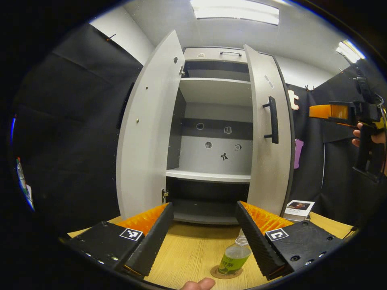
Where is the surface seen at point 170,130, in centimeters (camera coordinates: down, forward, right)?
(-6.4, 48.7, -8.8)

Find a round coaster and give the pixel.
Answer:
[216,273]

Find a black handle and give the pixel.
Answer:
(273,119)

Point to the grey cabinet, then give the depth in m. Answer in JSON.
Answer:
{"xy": [212, 133], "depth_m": 0.687}

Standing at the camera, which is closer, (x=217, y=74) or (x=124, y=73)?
(x=217, y=74)

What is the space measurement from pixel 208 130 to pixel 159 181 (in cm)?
42.6

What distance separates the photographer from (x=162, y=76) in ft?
1.061

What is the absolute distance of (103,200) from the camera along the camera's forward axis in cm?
66.8

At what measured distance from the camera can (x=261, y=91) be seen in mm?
355

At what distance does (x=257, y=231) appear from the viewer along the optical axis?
7.2 cm

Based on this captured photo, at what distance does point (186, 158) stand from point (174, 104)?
344 mm

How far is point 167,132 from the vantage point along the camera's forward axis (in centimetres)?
42.8

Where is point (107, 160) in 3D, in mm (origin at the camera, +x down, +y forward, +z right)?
(116, 736, -594)

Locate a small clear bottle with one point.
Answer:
[235,256]

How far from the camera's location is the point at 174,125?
1.765 ft

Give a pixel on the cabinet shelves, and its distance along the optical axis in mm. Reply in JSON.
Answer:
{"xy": [208, 176], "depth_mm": 418}

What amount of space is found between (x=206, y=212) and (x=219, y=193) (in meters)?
0.191

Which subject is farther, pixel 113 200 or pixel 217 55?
pixel 113 200

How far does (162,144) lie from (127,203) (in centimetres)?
23.8

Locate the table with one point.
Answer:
[190,254]

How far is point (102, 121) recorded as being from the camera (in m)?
0.712

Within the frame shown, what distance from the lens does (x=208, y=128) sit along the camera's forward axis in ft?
2.273

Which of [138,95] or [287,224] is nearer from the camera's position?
[287,224]
